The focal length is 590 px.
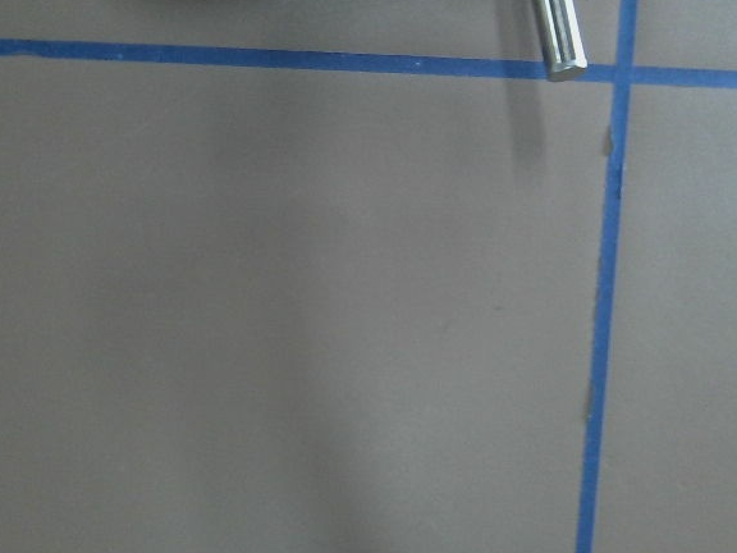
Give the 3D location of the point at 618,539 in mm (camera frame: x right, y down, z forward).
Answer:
(153, 161, 361)

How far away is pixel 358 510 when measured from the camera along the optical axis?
1.178 feet

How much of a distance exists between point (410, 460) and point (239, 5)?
283 mm

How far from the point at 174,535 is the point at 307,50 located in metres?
0.299

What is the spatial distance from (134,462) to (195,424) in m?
0.043

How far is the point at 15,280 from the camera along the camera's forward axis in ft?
1.141

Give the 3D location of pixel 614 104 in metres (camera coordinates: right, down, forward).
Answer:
(0.142, -0.099, 0.341)

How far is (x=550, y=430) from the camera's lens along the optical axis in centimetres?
35.6

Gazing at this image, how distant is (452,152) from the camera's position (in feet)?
1.126

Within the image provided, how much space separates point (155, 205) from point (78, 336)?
0.090 m

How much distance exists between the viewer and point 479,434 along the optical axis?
356 mm

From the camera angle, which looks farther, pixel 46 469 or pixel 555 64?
pixel 46 469

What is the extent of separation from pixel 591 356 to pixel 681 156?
0.128 meters

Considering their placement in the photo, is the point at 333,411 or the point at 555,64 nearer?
the point at 555,64

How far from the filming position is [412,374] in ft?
1.158

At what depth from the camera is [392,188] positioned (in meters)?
0.345

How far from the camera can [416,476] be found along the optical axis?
35.8 centimetres

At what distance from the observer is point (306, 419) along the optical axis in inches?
13.97

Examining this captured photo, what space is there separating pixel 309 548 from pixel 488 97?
28.9 cm

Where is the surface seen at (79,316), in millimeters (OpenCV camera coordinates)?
(-170, 24, 349)
